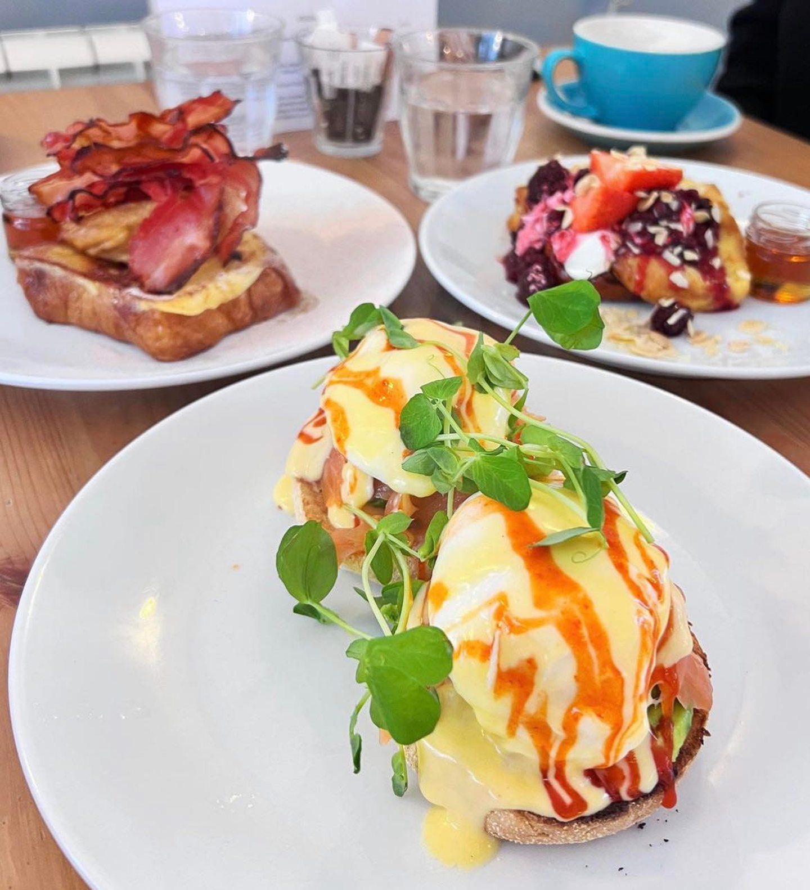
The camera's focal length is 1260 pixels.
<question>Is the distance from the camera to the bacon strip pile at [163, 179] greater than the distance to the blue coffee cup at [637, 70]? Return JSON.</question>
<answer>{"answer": false}</answer>
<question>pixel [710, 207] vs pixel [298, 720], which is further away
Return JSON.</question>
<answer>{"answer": "pixel [710, 207]"}</answer>
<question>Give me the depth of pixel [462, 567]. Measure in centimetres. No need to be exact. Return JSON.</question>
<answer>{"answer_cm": 41}</answer>
